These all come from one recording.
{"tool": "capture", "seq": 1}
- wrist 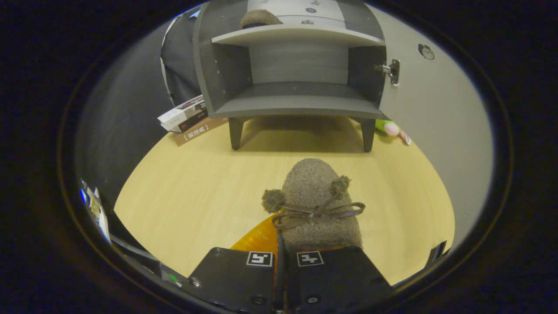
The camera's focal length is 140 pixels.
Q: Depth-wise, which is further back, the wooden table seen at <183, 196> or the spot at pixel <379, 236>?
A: The wooden table seen at <183, 196>.
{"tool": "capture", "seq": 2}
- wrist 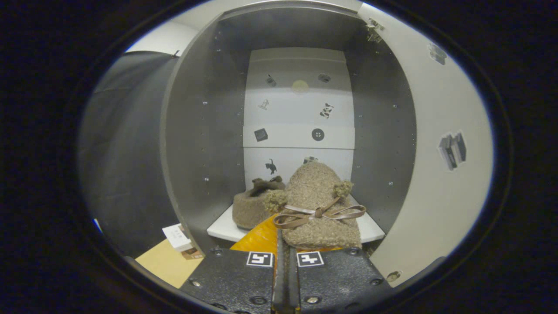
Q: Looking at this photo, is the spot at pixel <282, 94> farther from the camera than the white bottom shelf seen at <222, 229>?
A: Yes.
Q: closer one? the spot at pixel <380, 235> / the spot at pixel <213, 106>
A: The spot at pixel <380, 235>.
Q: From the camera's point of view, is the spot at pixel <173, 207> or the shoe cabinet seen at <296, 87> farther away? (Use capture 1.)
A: The shoe cabinet seen at <296, 87>.
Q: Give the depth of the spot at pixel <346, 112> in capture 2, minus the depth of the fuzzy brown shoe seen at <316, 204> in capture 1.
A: 282mm.
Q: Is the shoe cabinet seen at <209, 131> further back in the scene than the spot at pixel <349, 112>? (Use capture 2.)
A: No.
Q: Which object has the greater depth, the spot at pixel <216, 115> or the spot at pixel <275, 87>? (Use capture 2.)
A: The spot at pixel <275, 87>.
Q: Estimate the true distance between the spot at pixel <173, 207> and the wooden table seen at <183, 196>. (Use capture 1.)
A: 39mm.
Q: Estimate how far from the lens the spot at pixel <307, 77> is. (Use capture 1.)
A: 409mm.
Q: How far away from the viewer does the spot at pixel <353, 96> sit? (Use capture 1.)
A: 277mm.
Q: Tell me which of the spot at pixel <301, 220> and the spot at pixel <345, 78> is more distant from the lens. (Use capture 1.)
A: The spot at pixel <345, 78>.
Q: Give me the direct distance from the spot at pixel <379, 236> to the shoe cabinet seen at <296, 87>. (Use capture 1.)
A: 439mm.
